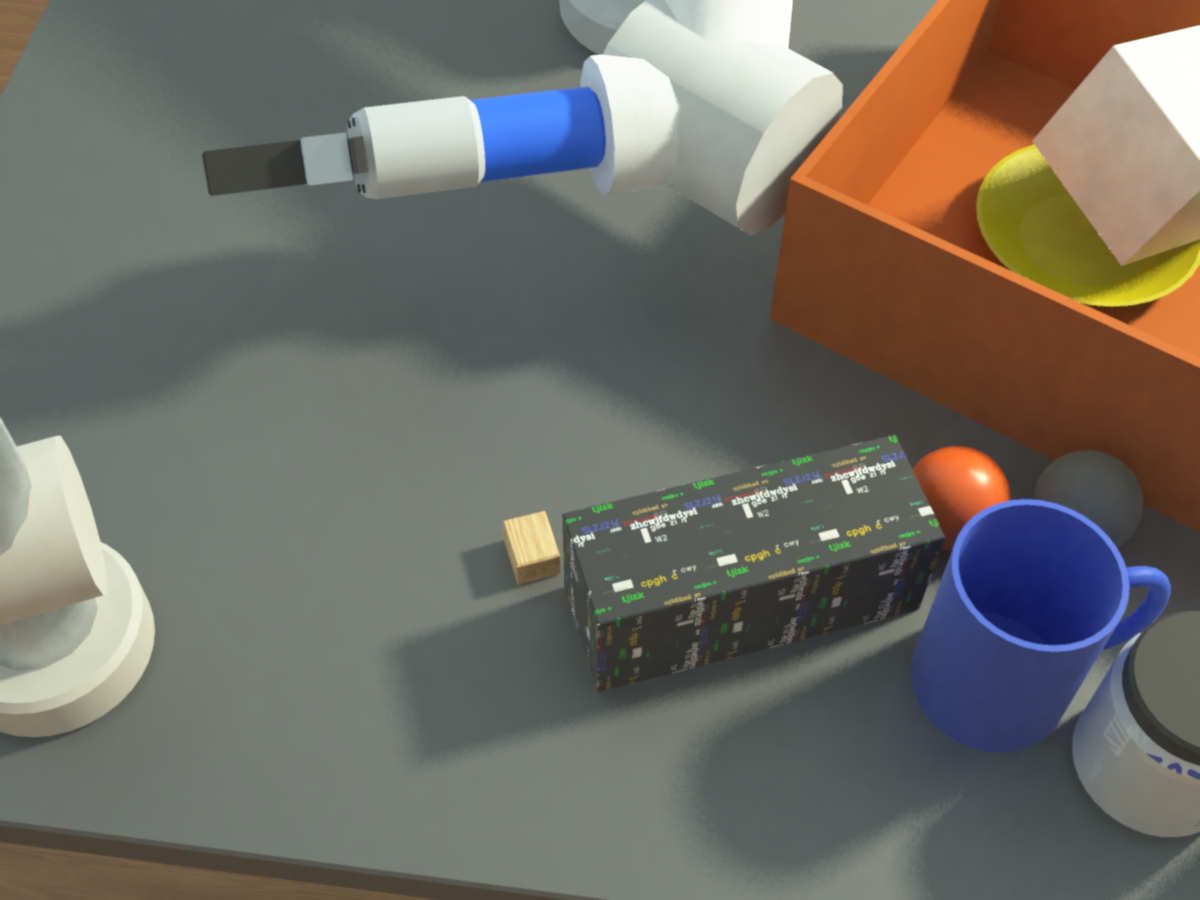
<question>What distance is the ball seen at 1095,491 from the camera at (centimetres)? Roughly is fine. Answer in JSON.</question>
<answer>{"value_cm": 80}</answer>
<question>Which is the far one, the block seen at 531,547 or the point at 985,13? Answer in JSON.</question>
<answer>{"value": "point at 985,13"}</answer>
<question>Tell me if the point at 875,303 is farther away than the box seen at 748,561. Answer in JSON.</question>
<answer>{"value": true}</answer>
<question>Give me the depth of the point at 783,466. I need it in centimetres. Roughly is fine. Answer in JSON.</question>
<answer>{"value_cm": 78}</answer>
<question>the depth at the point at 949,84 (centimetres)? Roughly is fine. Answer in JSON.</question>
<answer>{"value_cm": 102}</answer>
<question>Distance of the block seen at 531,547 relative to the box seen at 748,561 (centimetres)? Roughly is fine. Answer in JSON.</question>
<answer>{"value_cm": 13}</answer>
